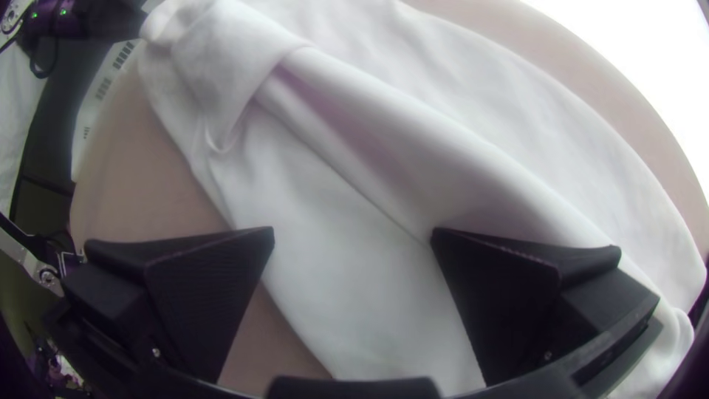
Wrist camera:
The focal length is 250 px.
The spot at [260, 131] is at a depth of 14 cm.
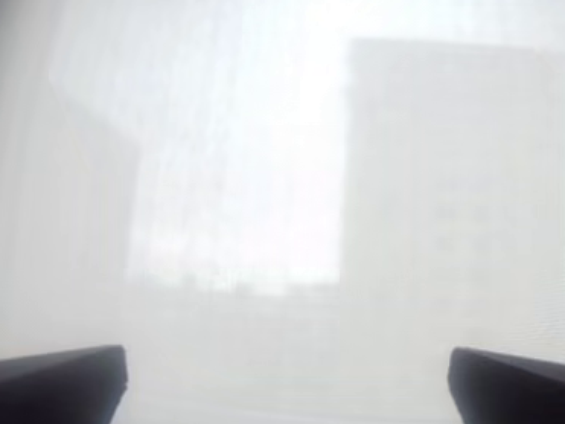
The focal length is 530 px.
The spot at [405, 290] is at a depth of 68 cm.
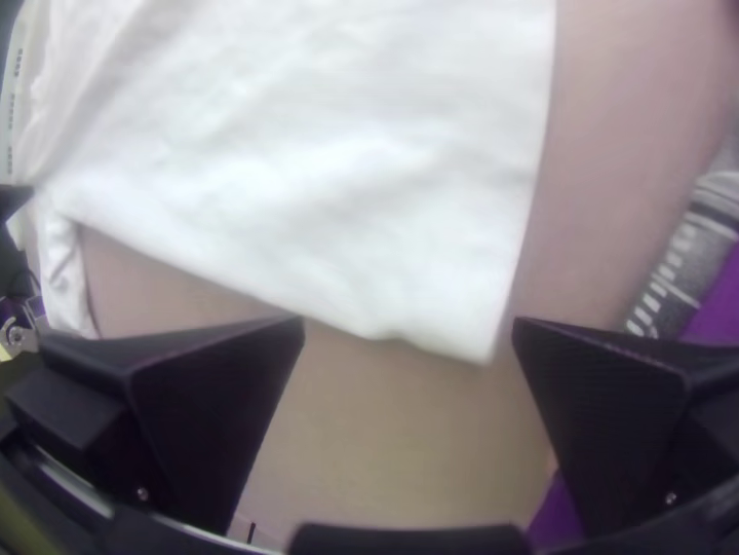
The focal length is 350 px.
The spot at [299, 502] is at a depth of 25 cm.
